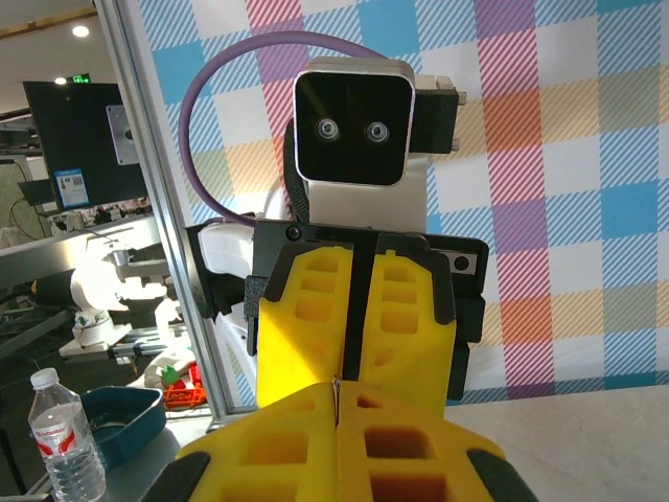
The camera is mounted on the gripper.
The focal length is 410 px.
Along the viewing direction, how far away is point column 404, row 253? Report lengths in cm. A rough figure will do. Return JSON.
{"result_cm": 15}
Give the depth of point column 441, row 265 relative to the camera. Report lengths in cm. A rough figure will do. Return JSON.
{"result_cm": 14}
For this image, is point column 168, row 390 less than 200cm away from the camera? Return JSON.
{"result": true}
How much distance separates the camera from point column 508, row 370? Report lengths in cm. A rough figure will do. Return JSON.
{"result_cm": 77}
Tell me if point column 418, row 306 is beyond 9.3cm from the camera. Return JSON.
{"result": true}
